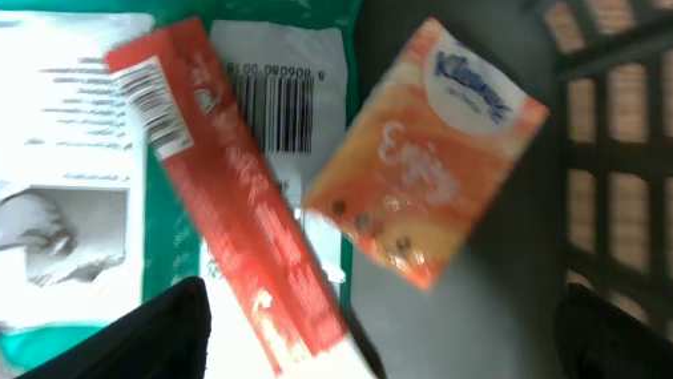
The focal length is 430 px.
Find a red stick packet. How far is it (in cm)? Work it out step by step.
Location: (165, 67)
Opposite edges: (205, 240), (283, 201)
Span in the image = sqrt((283 - 205)**2 + (240 - 201)**2) = 87 px
Physical span ~ 2.8 cm
Distance = focal length * physical span / span in the image = 430 * 2.8 / 87 = 13.8 cm
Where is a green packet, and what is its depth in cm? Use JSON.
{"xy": [64, 164], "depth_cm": 14.7}
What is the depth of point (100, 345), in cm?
6.4
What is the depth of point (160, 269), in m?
0.151
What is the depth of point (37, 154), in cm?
14.7
